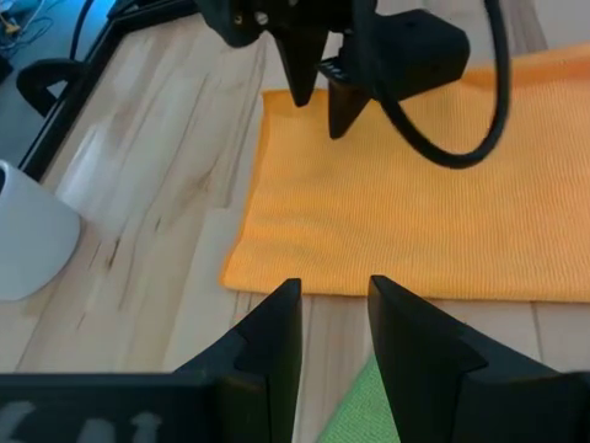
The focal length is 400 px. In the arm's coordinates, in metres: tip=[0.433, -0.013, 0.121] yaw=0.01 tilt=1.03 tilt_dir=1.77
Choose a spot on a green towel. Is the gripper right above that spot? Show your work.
Green towel: at (361, 420)
Where the gripper would land: (390, 403)
Error right in the picture ≈ -0.015 m
Error up in the picture ≈ -0.007 m
Picture right, in the arm's axes = (cos(yaw), sin(yaw)) = (cos(0.01), sin(0.01)) = (1.000, 0.010)
Picture up, in the arm's axes = (-sin(yaw), cos(yaw)) = (-0.010, 1.000)
Move = error right * picture right + error up * picture up = -0.015 * (1.000, 0.010) + (-0.007) * (-0.010, 1.000) = (-0.015, -0.007) m
Goal = tip + move = (0.433, -0.013) + (-0.015, -0.007) = (0.418, -0.020) m
Distance to move = sqrt((-0.015)^2 + (-0.007)^2) = 0.017 m
Lined up (within 0.02 m)? 0.017 < 0.02, so yes
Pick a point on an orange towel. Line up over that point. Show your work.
Orange towel: at (551, 225)
Where the gripper would land: (390, 403)
Error right in the picture ≈ 0.105 m
Error up in the picture ≈ 0.086 m
Picture right, in the arm's axes = (cos(yaw), sin(yaw)) = (cos(0.01), sin(0.01)) = (1.000, 0.010)
Picture up, in the arm's axes = (-sin(yaw), cos(yaw)) = (-0.010, 1.000)
Move = error right * picture right + error up * picture up = 0.105 * (1.000, 0.010) + 0.086 * (-0.010, 1.000) = (0.104, 0.087) m
Goal = tip + move = (0.433, -0.013) + (0.104, 0.087) = (0.537, 0.074) m
Distance to move = sqrt(0.104^2 + 0.087^2) = 0.136 m
Already lined up (within 0.02 m)? 0.136 >= 0.02, so no
